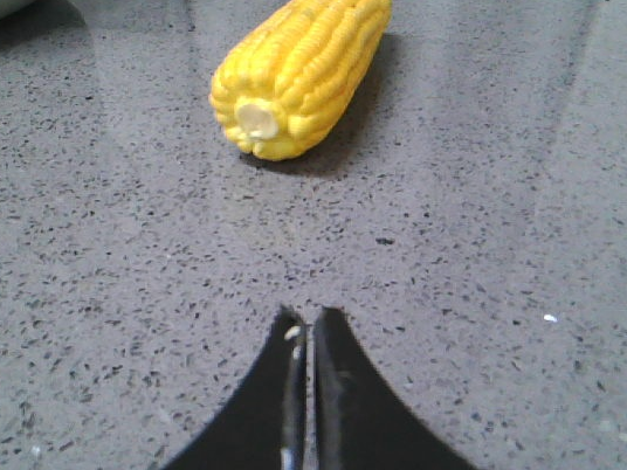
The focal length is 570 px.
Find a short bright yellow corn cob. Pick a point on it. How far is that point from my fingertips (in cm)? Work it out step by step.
Where the fingertips would meet: at (308, 351), depth: about 11.7 cm
Short bright yellow corn cob: at (283, 85), depth: about 21.0 cm
Forward = object depth - fingertip depth = 21.0 - 11.7 = 9.3 cm
Right of the fingertips: about -0.9 cm
Down from the fingertips: about -7.2 cm
Total distance = sqrt(forward^2 + right^2 + down^2) = sqrt(9.3^2 + (-0.9)^2 + (-7.2)^2) = 11.8 cm
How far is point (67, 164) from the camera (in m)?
0.233
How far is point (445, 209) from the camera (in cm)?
21.5
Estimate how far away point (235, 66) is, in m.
0.213
